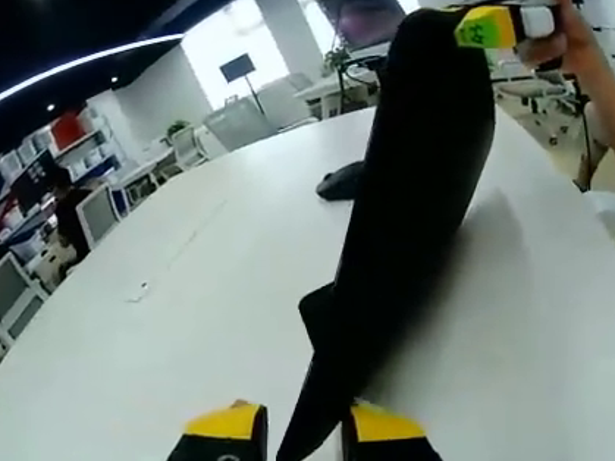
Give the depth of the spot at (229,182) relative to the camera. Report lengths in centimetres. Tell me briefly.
The spot at (229,182) appears at a camera distance of 71 cm.
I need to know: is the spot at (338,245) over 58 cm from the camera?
no
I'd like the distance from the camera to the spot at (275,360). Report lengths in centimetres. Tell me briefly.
The range from the camera to the spot at (275,360) is 22 cm.
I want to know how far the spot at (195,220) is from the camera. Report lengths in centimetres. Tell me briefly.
In this image, the depth of the spot at (195,220) is roughly 58 cm.
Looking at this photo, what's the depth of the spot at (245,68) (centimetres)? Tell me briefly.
The camera sees the spot at (245,68) at a depth of 447 cm.
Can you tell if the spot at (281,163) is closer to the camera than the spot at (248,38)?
yes
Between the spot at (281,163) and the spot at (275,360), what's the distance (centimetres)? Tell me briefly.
The spot at (281,163) and the spot at (275,360) sit about 51 cm from each other.
